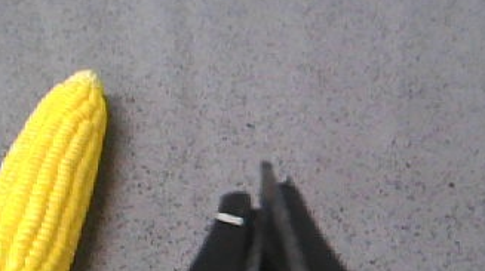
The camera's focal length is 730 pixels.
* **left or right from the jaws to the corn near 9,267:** Left.
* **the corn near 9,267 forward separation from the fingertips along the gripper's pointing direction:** 16.8 centimetres.
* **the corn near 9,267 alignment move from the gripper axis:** 11.0 centimetres to the left, then 13.2 centimetres down.
